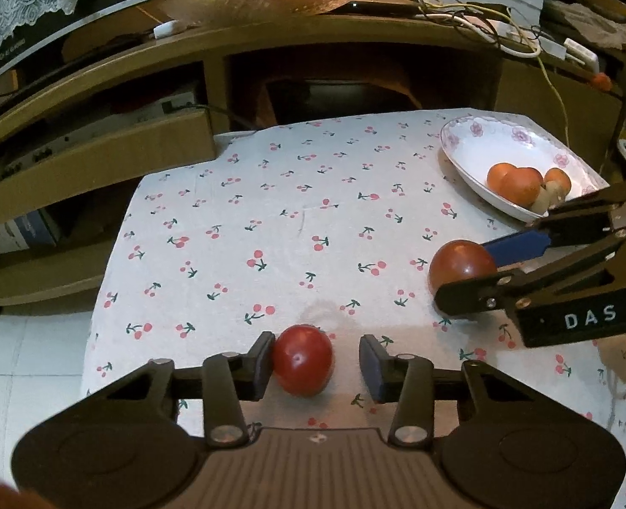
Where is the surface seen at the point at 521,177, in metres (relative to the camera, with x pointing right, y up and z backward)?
(0.160, 0.061, -0.198)

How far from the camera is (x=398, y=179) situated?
0.905ft

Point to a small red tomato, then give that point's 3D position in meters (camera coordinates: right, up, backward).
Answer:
[302, 361], at (-0.005, -0.047, -0.133)

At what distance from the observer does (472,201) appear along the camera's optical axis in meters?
0.25

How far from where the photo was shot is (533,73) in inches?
13.84

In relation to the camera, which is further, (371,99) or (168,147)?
(371,99)

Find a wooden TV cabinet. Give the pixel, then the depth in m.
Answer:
(272, 45), 0.284 m

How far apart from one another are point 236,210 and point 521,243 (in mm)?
211

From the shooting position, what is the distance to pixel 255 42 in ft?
0.89

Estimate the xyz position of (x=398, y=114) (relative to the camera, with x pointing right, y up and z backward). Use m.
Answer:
(0.112, 0.186, -0.377)

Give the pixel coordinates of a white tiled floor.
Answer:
(28, 354)

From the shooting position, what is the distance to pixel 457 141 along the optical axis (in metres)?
0.29

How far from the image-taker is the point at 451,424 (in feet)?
0.43

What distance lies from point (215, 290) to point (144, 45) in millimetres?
319

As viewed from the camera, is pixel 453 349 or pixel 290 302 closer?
pixel 453 349

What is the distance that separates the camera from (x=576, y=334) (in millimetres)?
82

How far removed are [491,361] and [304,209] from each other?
0.578 ft

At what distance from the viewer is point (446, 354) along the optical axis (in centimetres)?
16.2

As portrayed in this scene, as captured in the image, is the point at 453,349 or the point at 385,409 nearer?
the point at 385,409

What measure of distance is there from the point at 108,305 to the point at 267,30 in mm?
286

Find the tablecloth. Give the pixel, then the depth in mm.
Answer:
(294, 210), 249 mm
